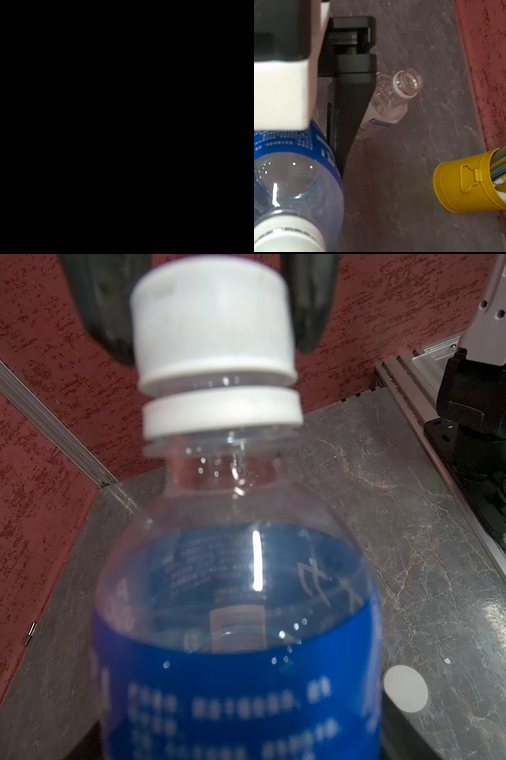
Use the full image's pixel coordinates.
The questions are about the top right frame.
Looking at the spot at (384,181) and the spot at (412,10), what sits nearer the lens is the spot at (384,181).
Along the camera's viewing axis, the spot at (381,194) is 523 mm out.
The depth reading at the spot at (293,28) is 66 mm.
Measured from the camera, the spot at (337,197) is 131 mm away.
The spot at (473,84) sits 774 mm from the camera.
